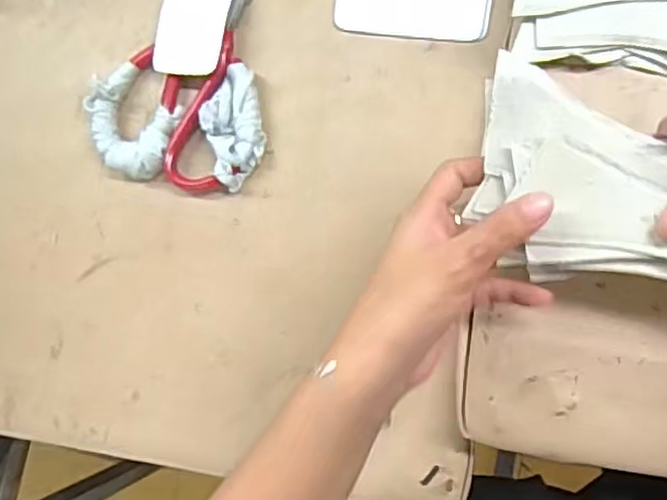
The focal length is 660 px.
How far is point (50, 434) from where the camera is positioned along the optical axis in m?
0.50

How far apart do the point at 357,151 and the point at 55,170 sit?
217 mm

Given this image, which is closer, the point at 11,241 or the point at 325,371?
the point at 325,371

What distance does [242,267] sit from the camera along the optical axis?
0.47m

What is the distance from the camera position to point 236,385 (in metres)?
0.47

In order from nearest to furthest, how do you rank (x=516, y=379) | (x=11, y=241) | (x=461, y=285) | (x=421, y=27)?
1. (x=461, y=285)
2. (x=516, y=379)
3. (x=421, y=27)
4. (x=11, y=241)

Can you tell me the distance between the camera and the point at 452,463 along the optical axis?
1.412 ft

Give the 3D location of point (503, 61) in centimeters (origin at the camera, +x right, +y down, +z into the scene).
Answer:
(8.5, -9.4, 31.6)

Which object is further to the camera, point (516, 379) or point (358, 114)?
point (358, 114)

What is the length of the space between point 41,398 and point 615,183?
1.344 ft

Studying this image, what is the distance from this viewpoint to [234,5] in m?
0.47

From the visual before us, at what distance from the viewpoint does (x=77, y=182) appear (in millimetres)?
502

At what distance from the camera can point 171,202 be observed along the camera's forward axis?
48.6 cm

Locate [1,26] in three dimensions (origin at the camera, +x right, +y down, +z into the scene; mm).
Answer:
(-240, -166, 524)

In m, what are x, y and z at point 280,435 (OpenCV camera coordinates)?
(-0.022, 0.085, 0.317)

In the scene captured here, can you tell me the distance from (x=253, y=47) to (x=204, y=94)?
0.05m

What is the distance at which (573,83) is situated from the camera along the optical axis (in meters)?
0.39

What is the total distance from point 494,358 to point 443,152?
0.15 meters

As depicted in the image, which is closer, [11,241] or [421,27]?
[421,27]

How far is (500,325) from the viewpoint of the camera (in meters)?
0.40

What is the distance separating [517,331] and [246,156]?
0.22 metres

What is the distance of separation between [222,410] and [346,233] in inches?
5.77

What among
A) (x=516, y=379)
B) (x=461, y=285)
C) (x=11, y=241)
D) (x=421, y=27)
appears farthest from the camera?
(x=11, y=241)
